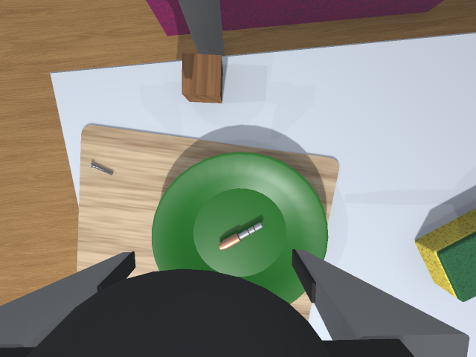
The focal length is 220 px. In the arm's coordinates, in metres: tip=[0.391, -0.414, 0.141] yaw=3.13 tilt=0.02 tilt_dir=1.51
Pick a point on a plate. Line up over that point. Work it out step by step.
Plate: pixel (234, 208)
Going straight down, the gripper lands at: (224, 200)
Gap right in the picture: about 0.012 m
Gap up in the picture: about -0.010 m
Picture right, in the arm's axes = (cos(yaw), sin(yaw)) = (cos(3.13), sin(3.13)) = (-1.000, 0.012)
Picture up, in the arm's axes = (-sin(yaw), cos(yaw)) = (-0.012, -1.000)
Move = gap right * picture right + gap up * picture up = 0.012 * (-1.000, 0.012) + (-0.010) * (-0.012, -1.000) = (-0.012, 0.010) m
Goal = tip + move = (0.391, -0.414) + (-0.012, 0.010) = (0.379, -0.404) m
Distance to move = sqrt((-0.012)^2 + 0.010^2) = 0.016 m
Lined up before moving (within 0.02 m)? 0.016 < 0.02, so yes
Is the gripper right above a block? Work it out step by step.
Block: pixel (202, 77)
Going straight down, the gripper lands at: (224, 200)
Gap right in the picture: about -0.017 m
Gap up in the picture: about 0.122 m
Picture right, in the arm's axes = (cos(yaw), sin(yaw)) = (cos(3.13), sin(3.13)) = (-1.000, 0.012)
Picture up, in the arm's axes = (-sin(yaw), cos(yaw)) = (-0.012, -1.000)
Move = gap right * picture right + gap up * picture up = -0.017 * (-1.000, 0.012) + 0.122 * (-0.012, -1.000) = (0.016, -0.122) m
Goal = tip + move = (0.391, -0.414) + (0.016, -0.122) = (0.407, -0.536) m
Distance to move = sqrt(0.016^2 + (-0.122)^2) = 0.123 m
Lined up (within 0.02 m)? 0.123 >= 0.02, so no
